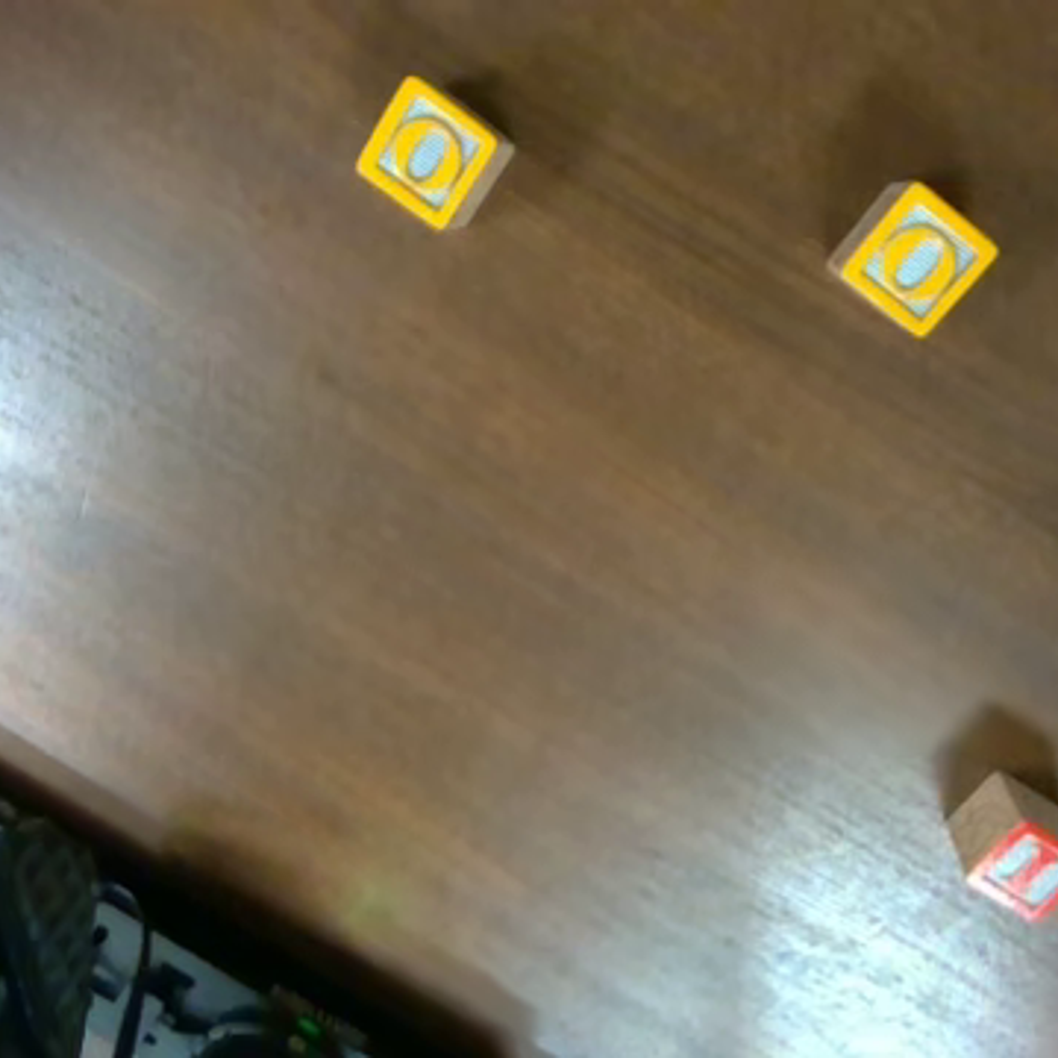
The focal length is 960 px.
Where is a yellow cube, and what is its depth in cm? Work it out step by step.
Pixel: (433, 160)
Edge pixels: (380, 122), (486, 192)
Size in the image = √((486 − 380)² + (192 − 122)²) = 127 px
Real size ≈ 3.4 cm
Distance = focal length × real size ÷ size in the image = 960 × 3.4 ÷ 127 = 25.7 cm
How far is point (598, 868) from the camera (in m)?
0.37
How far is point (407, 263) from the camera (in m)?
0.30
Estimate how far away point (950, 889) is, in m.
0.35
